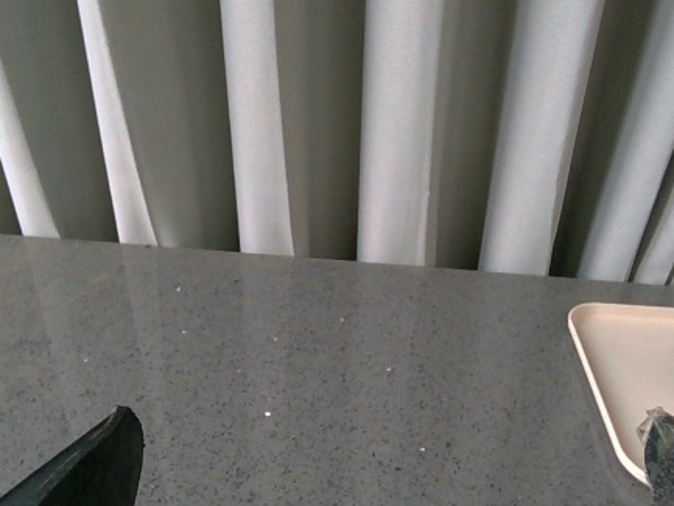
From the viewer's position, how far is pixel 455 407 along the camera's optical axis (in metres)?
0.47

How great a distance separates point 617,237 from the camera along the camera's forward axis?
622 millimetres

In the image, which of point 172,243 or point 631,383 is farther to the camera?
point 172,243

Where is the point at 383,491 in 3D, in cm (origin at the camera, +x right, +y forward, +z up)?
(3.0, 39.1, -15.4)

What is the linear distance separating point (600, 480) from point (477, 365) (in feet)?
0.45

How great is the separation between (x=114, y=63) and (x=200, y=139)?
120 millimetres

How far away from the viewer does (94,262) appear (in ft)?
2.16

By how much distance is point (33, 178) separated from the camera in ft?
2.17

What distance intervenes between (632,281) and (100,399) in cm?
53.1

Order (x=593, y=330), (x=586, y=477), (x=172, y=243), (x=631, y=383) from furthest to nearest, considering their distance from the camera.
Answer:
(x=172, y=243) > (x=593, y=330) > (x=631, y=383) > (x=586, y=477)

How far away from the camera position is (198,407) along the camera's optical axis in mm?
459

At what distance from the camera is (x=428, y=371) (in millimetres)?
503

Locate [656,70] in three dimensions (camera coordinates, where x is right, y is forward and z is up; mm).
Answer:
(269, 536, 153)

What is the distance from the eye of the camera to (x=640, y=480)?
39.8 cm

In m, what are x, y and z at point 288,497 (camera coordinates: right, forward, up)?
(-0.031, 0.385, -0.156)

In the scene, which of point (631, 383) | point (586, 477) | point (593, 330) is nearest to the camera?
point (586, 477)

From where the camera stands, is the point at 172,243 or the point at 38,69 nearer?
the point at 38,69

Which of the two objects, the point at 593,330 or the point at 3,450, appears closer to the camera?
the point at 3,450

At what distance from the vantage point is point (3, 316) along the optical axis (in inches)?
22.28

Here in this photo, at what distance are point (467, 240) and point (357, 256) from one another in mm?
121

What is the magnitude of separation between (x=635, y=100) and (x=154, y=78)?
440 millimetres

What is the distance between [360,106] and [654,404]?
37.6cm

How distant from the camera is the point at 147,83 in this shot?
59.5 centimetres
